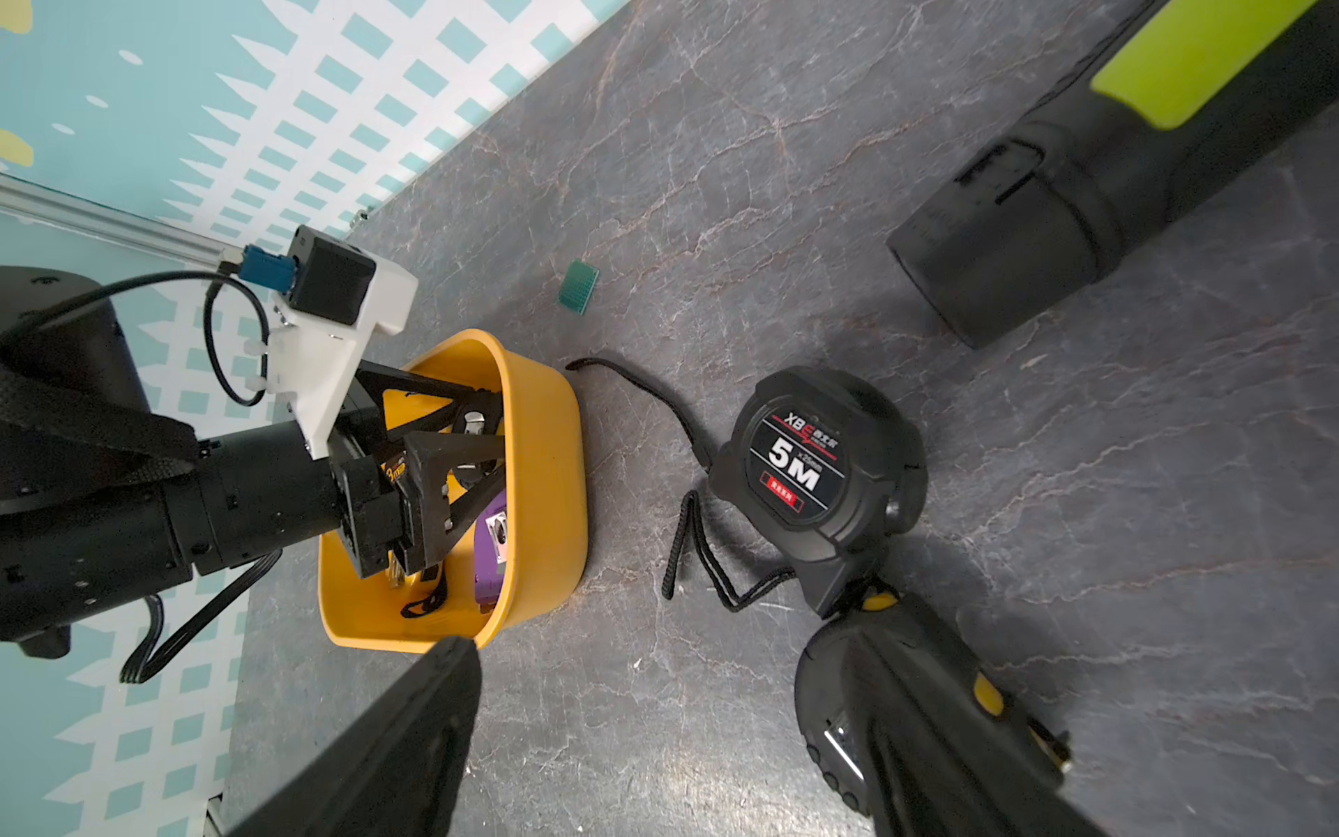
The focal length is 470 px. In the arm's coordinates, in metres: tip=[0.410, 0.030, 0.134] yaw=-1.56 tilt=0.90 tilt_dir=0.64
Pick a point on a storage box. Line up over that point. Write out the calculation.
Storage box: at (547, 464)
Spot straight below the gripper: (811, 611)
Gap right in the picture ≈ -0.142 m
Gap up in the picture ≈ 0.057 m
Picture right, in the arm's axes = (cos(yaw), sin(yaw)) = (cos(-1.56), sin(-1.56)) = (0.011, -1.000)
Picture up, in the arm's axes = (-sin(yaw), cos(yaw)) = (1.000, 0.011)
Move = gap right × picture right + gap up × picture up = -0.142 × (0.011, -1.000) + 0.057 × (1.000, 0.011) = (0.055, 0.143) m
Goal = tip + move = (0.410, 0.030) + (0.055, 0.143) = (0.465, 0.173) m
Distance to move = √(0.055² + 0.143²) = 0.153 m
Lined up before moving (within 0.02 m)? 0.153 ≥ 0.02, so no
